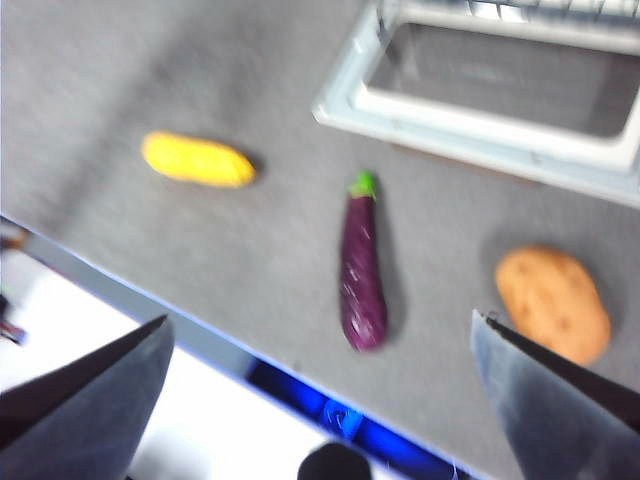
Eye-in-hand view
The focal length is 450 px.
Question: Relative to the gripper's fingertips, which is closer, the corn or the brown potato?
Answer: The brown potato

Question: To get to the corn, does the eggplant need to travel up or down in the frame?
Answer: Up

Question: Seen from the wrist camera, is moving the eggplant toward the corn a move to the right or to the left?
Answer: Left

